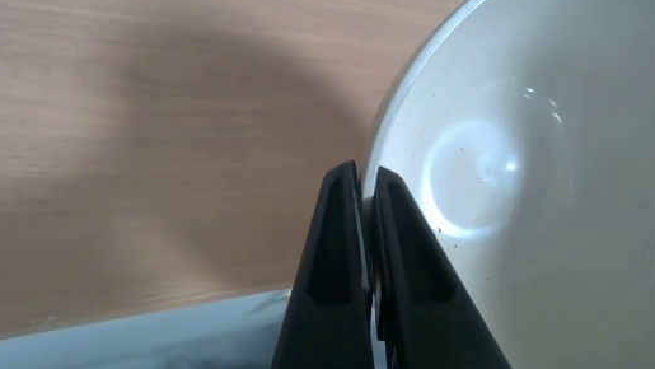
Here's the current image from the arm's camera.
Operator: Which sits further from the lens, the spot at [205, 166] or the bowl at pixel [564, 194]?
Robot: spot at [205, 166]
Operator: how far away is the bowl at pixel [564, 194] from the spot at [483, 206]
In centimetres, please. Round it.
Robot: 3
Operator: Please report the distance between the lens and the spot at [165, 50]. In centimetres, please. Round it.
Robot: 21
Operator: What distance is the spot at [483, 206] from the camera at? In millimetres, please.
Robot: 164
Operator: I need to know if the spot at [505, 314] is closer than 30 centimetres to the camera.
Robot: Yes.
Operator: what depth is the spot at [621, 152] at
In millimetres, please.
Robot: 156
